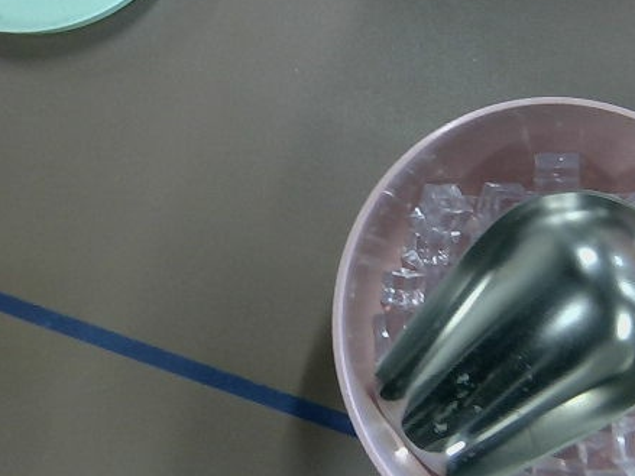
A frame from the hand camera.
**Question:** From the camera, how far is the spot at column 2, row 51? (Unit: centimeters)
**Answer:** 40.7 centimeters

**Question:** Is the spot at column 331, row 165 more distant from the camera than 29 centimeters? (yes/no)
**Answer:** Yes

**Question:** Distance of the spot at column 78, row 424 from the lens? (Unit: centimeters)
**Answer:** 37.4 centimeters

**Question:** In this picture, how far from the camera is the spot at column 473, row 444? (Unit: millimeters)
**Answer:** 300 millimeters

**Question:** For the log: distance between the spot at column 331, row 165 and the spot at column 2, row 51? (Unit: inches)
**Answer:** 8.2 inches

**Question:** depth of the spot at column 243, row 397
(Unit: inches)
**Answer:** 14.7 inches

